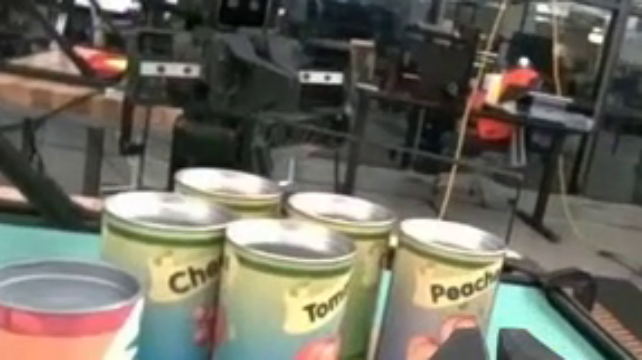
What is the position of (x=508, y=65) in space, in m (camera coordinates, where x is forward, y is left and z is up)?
(4.925, -1.294, 0.784)

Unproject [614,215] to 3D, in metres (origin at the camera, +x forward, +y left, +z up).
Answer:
(5.199, -2.203, -0.258)

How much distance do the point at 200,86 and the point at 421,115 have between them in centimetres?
404.0

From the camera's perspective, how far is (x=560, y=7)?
16.195 feet

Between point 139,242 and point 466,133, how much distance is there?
434.1 centimetres

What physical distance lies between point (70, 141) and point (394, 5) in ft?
10.516

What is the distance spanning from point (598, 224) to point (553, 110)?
1045 millimetres

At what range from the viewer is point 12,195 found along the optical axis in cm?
83.3

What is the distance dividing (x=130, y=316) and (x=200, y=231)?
0.078 meters

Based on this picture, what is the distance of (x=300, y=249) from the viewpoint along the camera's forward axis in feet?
1.202

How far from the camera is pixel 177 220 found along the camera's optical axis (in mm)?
383

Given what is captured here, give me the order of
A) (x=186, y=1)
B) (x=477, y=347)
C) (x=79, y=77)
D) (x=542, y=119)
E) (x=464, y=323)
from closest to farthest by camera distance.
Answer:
(x=477, y=347) → (x=464, y=323) → (x=186, y=1) → (x=79, y=77) → (x=542, y=119)

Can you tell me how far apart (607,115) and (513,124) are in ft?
3.300

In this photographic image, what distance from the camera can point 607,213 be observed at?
5192mm

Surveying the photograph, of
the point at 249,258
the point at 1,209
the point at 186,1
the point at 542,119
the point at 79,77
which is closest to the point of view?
the point at 249,258

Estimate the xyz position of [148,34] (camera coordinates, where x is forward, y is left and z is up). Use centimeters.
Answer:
(56.3, 12.1, 10.4)

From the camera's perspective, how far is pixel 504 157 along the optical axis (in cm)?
471.2

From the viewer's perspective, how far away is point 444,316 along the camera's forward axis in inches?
15.90

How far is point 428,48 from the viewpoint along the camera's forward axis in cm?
430.1

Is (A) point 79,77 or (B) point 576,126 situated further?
(B) point 576,126

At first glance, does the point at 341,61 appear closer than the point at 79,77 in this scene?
Yes

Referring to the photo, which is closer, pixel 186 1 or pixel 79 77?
pixel 186 1

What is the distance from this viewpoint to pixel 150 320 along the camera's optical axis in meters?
0.367
